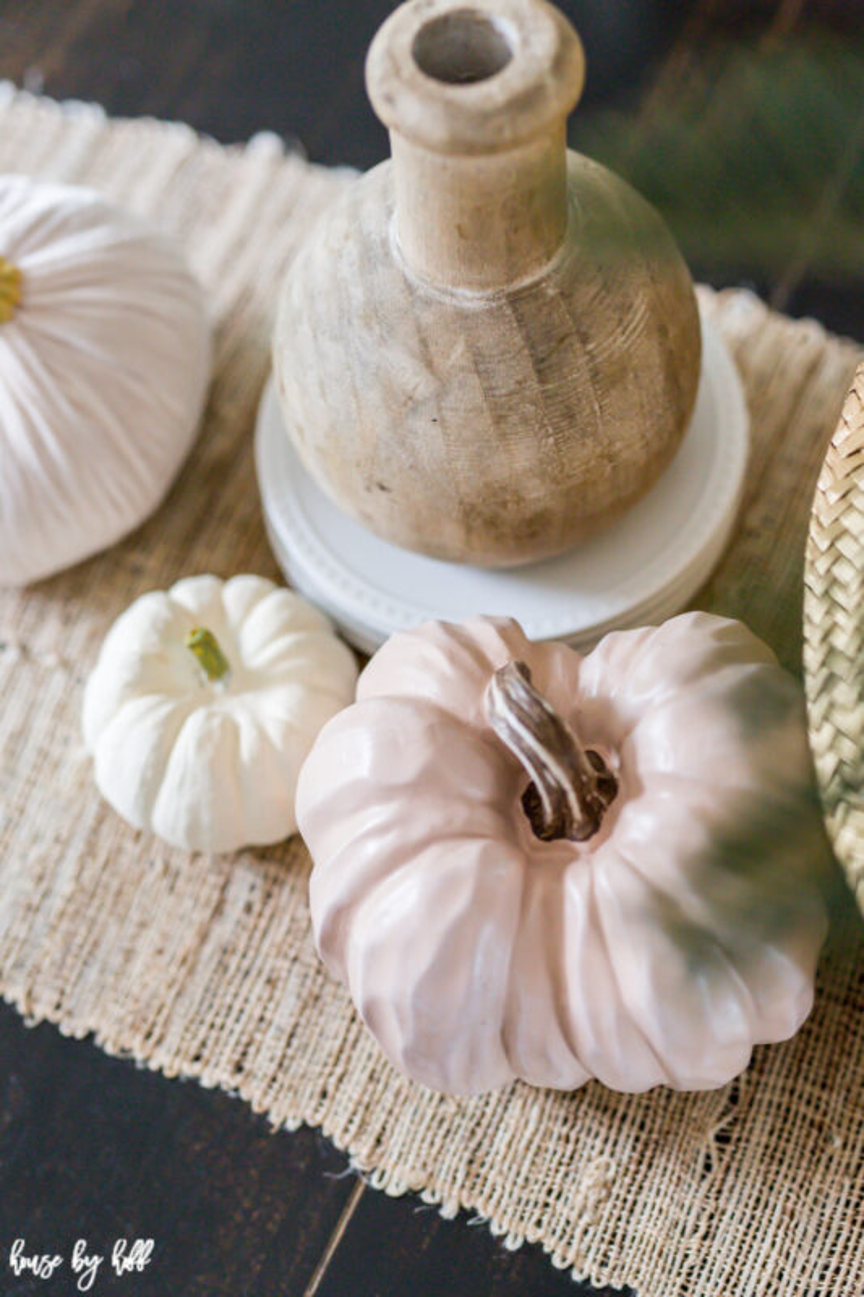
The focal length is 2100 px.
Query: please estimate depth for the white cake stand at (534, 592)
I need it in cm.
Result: 76.7
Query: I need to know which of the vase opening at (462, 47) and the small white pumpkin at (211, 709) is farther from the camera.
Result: small white pumpkin
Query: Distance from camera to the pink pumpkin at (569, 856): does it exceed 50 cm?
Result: Yes
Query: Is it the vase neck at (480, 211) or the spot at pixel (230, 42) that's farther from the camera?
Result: spot at pixel (230, 42)
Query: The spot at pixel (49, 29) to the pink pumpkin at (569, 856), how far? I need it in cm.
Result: 56.1
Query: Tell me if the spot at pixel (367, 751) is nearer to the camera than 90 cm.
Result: Yes
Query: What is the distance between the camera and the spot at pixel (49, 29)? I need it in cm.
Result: 101.2
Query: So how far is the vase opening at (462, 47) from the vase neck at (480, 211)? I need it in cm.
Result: 4.9
